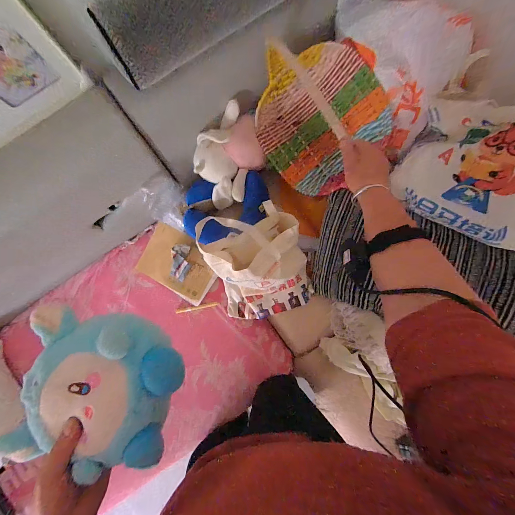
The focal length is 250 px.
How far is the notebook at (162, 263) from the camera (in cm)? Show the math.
Edge pixels: (147, 242), (213, 283)
True size ≈ 25.7 cm
Size in the image = √((213 − 147)² + (283 − 242)²) = 78 px
Distance from the camera = focal length × true size / size in the image = 250 × 25.7 / 78 = 82.4 cm
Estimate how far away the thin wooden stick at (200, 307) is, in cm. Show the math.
Edge pixels: (175, 312), (219, 303)
True size ≈ 14.5 cm
Size in the image = √((219 − 175)² + (312 − 303)²) = 45 px
Distance from the camera = focal length × true size / size in the image = 250 × 14.5 / 45 = 80.6 cm
